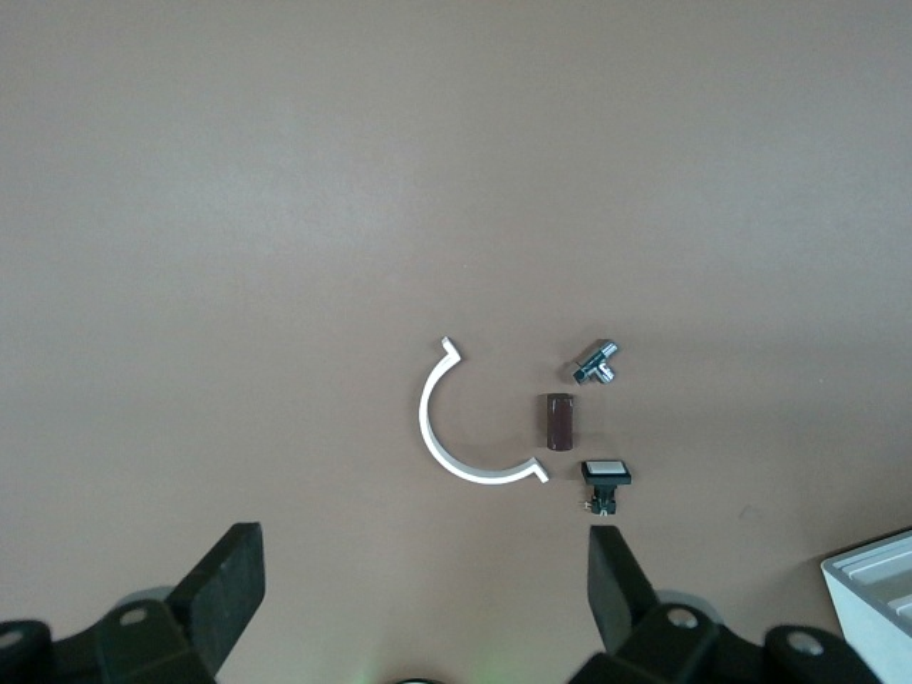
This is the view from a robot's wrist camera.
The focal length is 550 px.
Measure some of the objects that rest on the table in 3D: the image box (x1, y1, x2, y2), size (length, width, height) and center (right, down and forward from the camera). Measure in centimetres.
1. dark brown cylinder: [546, 393, 574, 452], [6.3, 2.7, 2.5], [11.6, 8.9, 62.5] cm
2. white curved plastic strip: [419, 336, 549, 484], [19.5, 9.2, 2.0], [1.2, 10.1, 63.2] cm

